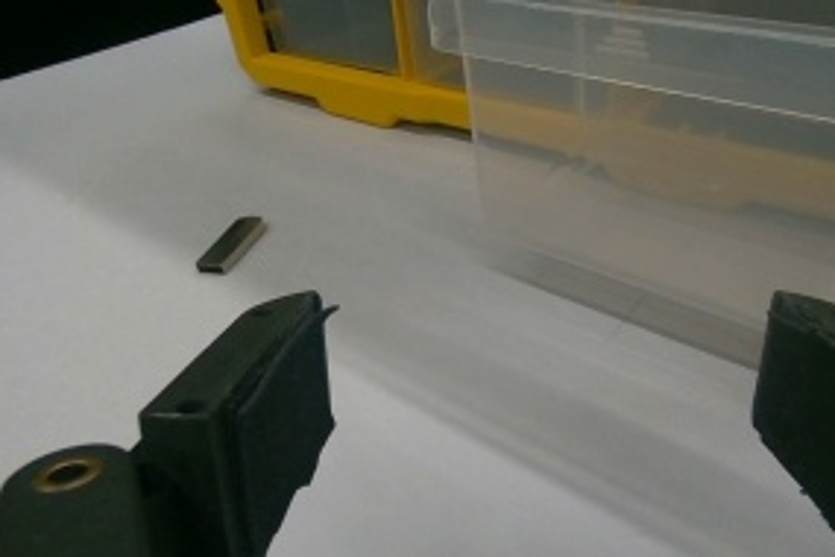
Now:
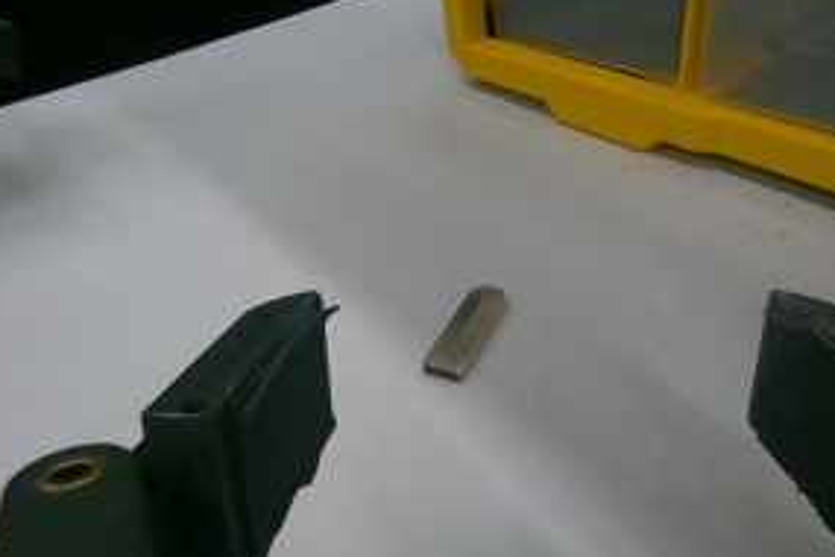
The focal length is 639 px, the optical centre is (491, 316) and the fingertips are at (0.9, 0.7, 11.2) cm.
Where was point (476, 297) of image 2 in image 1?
[239, 223]
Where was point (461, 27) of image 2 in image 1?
[246, 45]
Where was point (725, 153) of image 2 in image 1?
[440, 121]
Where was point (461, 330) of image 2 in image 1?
[226, 242]
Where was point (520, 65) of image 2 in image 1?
[295, 72]
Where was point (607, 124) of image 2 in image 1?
[360, 109]
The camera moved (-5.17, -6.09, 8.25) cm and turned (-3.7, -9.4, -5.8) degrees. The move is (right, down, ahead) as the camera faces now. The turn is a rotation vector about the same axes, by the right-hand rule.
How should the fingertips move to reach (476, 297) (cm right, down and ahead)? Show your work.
Match in image 1: (239, 223)
Lens distortion: small
With the camera's turn undone = (239, 223) rotated by (3.7, 9.4, 5.8) degrees = (363, 167)
Shift in y = 167 - 297 = -130 px
Pixels from centre = 167 - 316 = -149 px
Depth = (focal length · move down - pixels from centre · move ahead) / shift = (639 · (-6.09) - (-149) · 8.25) / (-130) = (-3891.51 - (-1229.25)) / (-130) = -2662.26 / (-130) = 20.5 cm
Right of the camera = (x - centre x) · depth / focal length = (476 - 491) · 20.5 / 639 = -0.5 cm
Down from the camera = (y - centre y) · depth / focal length = (297 - 316) · 20.5 / 639 = -0.6 cm
Offset = (right, down, depth) - fingertips = (-0.5, -0.6, 20.5) - (0.9, 0.7, 11.2) = (-1.4, -1.3, 9.3) cm
Between the fingers? no
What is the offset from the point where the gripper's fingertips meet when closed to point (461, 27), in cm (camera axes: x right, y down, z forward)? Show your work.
Match in image 1: (246, 45)
Lens distortion: small
With the camera's turn undone = (246, 45) rotated by (3.7, 9.4, 5.8) degrees = (384, -10)
Shift in x = 384 - 461 = -77 px
Pixels from centre = 384 - 491 = -107 px
Depth = (focal length · move right - pixels from centre · move ahead) / shift = (639 · (-5.17) - (-107) · 8.25) / (-77) = (-3303.63 - (-882.75)) / (-77) = -2420.88 / (-77) = 31.4 cm
Right of the camera = (x - centre x) · depth / focal length = (461 - 491) · 31.4 / 639 = -1.5 cm
Down from the camera = (y - centre y) · depth / focal length = (27 - 316) · 31.4 / 639 = -14.2 cm
Offset = (right, down, depth) - fingertips = (-1.5, -14.2, 31.4) - (0.9, 0.7, 11.2) = (-2.4, -14.9, 20.2) cm
Between the fingers? no
